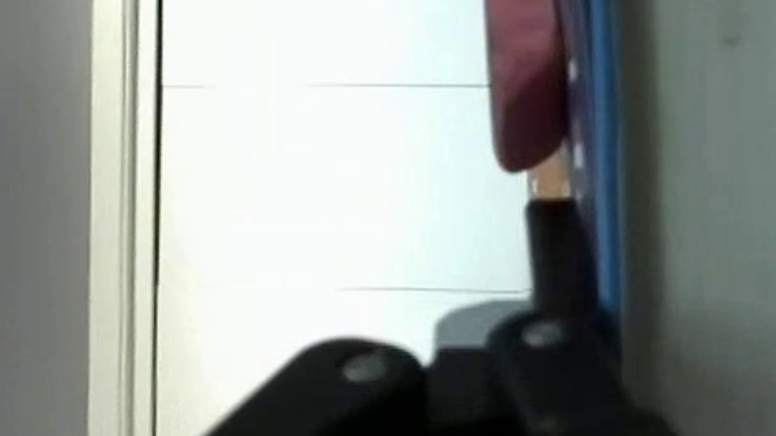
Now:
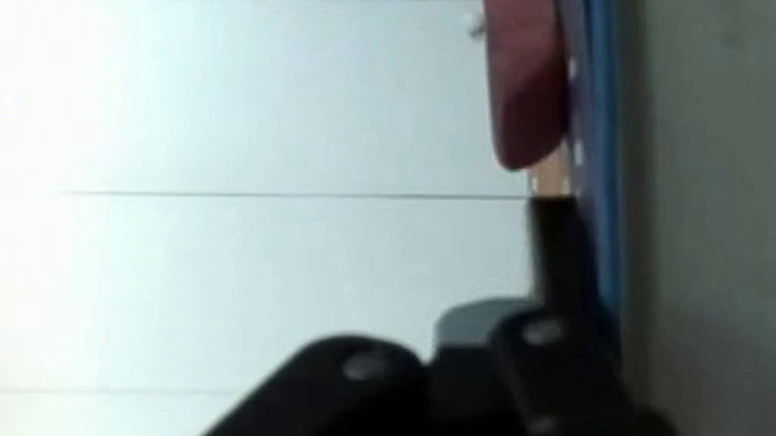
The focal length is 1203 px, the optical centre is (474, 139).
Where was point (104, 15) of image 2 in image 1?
[365, 106]
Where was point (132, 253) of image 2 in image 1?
hidden
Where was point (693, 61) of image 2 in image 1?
moved
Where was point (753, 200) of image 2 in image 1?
moved
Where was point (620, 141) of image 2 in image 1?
moved
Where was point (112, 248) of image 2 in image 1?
hidden
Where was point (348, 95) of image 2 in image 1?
hidden
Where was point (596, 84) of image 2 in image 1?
moved
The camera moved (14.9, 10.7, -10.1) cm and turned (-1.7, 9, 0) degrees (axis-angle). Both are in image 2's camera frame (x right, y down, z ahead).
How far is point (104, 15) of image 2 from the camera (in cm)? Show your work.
Same point in image 1: (365, 106)
Lens distortion: small
Without the rotation = (365, 106) rotated by (1.7, -9, 0) degrees = (170, 69)
Parallax in x = 170 - 104 = 66 px
Pixels from centre = 170 - 474 = -304 px
Depth = (focal length * move right - pixels from centre * move ahead) / parallax = (1203 * 14.9 - (-304) * (-10.1)) / 66 = (17924.7 - 3070.4) / 66 = 14854.3 / 66 = 225.1 cm
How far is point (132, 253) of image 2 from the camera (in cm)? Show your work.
Same point in image 1: hidden, so can't triangulate
Depth ~ 227.2 cm
